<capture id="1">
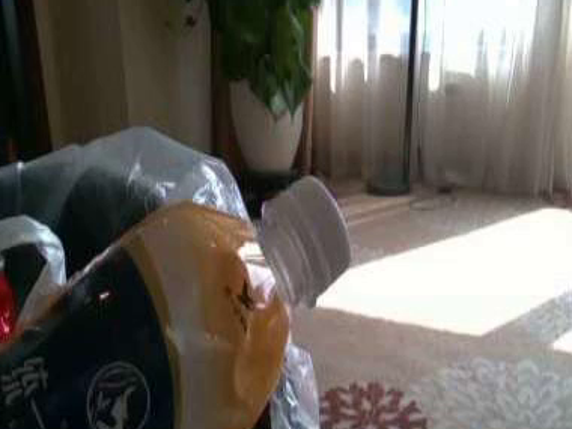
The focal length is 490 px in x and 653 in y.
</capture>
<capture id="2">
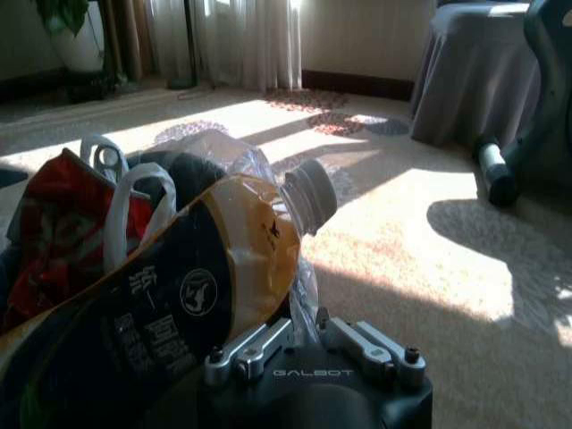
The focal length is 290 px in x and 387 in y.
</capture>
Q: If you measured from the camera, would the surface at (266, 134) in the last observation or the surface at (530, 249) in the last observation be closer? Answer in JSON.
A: {"result": "surface at (530, 249) in the last observation"}
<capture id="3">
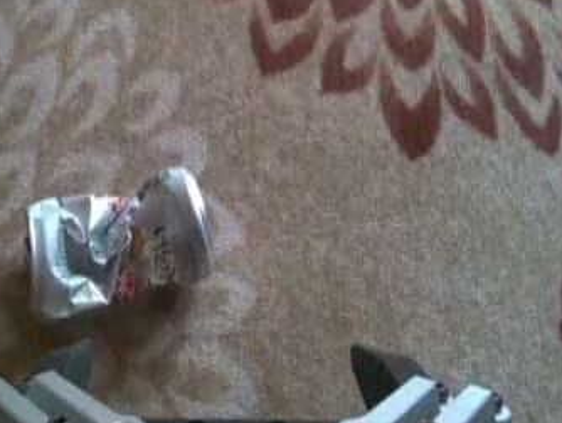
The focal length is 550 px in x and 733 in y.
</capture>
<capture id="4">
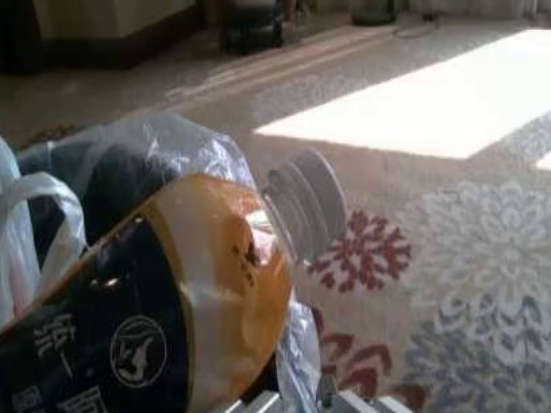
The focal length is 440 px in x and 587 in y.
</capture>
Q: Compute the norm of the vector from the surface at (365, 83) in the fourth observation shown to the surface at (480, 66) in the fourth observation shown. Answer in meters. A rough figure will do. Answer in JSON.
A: {"result_m": 0.4}
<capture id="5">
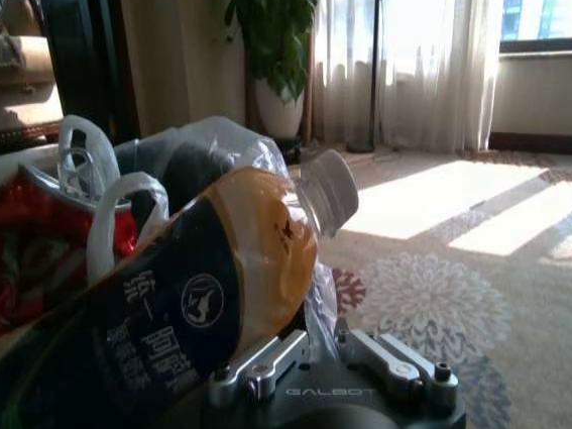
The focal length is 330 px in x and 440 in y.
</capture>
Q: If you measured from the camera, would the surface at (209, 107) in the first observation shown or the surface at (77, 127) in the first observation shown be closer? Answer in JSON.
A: {"result": "surface at (77, 127) in the first observation shown"}
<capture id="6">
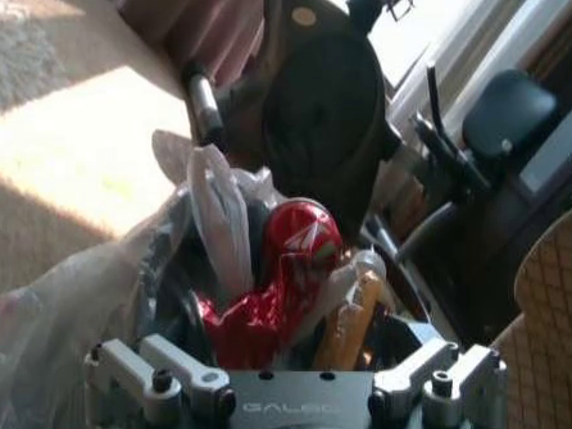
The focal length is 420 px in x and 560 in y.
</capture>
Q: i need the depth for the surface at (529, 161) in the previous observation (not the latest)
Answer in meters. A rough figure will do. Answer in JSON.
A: {"result_m": 1.9}
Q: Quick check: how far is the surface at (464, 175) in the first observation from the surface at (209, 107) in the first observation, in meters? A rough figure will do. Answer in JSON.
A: {"result_m": 1.2}
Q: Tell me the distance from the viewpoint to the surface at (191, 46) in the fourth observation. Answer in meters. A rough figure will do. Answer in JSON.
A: {"result_m": 2.0}
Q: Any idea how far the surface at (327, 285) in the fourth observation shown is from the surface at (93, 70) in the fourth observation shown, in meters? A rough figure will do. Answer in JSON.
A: {"result_m": 1.5}
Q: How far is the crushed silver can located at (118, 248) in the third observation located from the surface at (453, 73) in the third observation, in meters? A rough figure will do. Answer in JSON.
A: {"result_m": 0.3}
